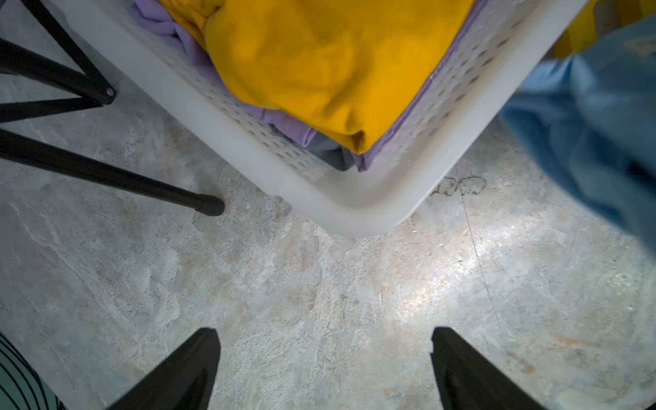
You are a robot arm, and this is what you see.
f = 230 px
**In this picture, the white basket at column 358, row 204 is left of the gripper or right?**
Right.

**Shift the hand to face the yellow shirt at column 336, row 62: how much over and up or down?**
5 millimetres right; 96 millimetres up.

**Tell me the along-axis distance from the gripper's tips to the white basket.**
Roughly 45 millimetres.

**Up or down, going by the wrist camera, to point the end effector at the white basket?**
Up.

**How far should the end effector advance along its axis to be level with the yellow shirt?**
Roughly 70 millimetres.

